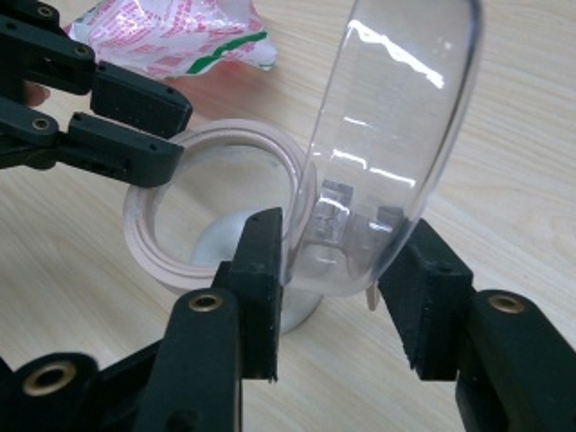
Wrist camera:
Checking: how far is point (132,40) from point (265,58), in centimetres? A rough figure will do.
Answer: About 11 cm.
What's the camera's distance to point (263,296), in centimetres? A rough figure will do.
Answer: About 7 cm.
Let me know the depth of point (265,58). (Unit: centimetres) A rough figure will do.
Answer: About 28 cm.
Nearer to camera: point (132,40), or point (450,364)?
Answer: Point (450,364).
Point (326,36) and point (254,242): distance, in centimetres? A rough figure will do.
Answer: About 29 cm.
